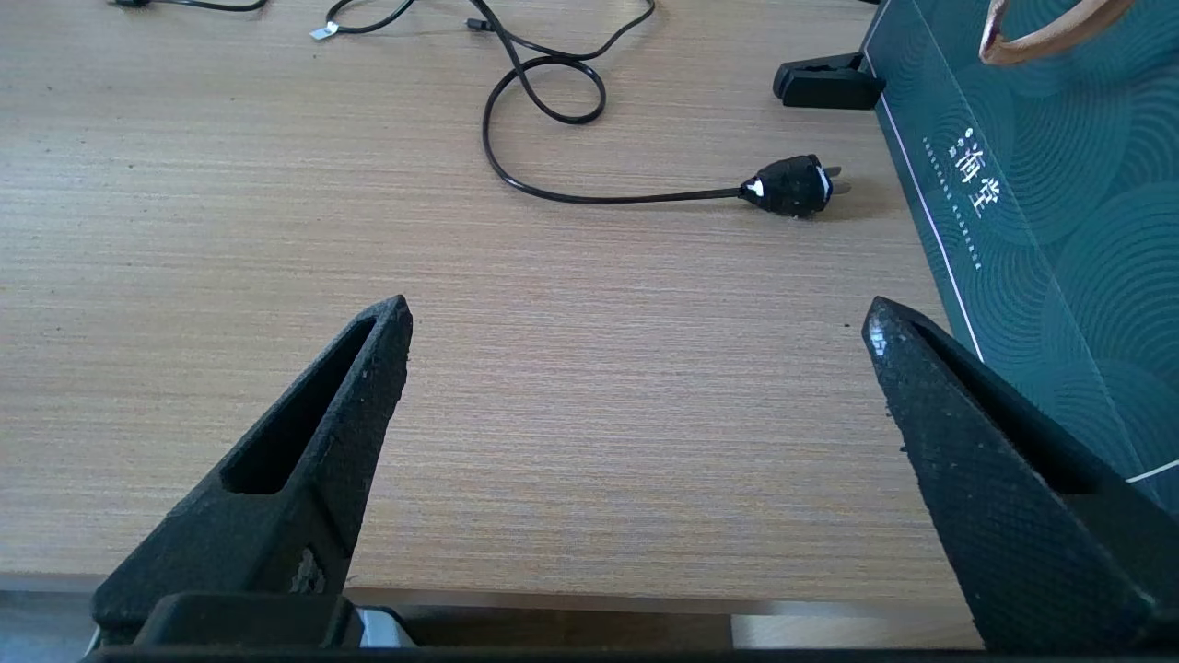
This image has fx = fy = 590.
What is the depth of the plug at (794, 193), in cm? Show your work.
Actual size ≈ 3.6 cm
Endpoints: (780, 160), (805, 216)
Size in pixels = sqrt((805 - 780)^2 + (216 - 160)^2) = 61 px
Distance = focal length * actual size / size in pixels = 590 * 3.6 / 61 = 34.8 cm
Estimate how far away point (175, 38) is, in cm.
40.7
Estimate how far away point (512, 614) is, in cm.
26.5
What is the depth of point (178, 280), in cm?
30.8
